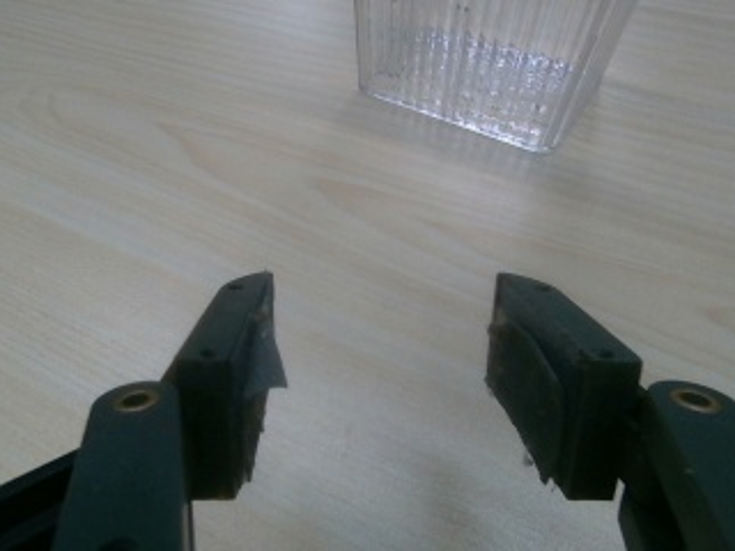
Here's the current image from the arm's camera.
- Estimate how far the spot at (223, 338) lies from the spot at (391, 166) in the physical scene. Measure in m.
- 0.153 m
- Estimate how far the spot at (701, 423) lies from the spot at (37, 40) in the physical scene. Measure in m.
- 0.351 m
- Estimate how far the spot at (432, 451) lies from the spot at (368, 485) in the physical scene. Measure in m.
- 0.020 m
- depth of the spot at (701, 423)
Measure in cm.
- 6.4 cm
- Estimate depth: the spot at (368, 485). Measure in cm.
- 13.4 cm
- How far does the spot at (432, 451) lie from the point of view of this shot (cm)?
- 14.0 cm
